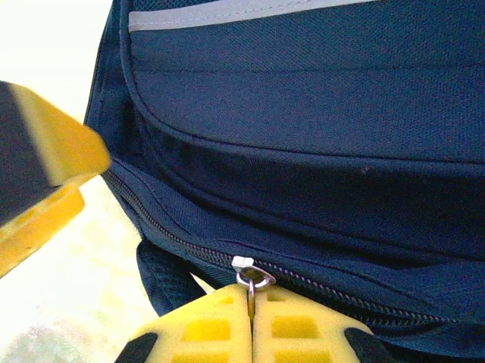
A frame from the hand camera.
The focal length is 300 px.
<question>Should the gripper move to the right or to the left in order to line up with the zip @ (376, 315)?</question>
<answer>right</answer>
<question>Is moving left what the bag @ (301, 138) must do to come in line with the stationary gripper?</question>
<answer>yep</answer>
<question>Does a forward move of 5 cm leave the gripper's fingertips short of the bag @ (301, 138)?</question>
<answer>nope</answer>
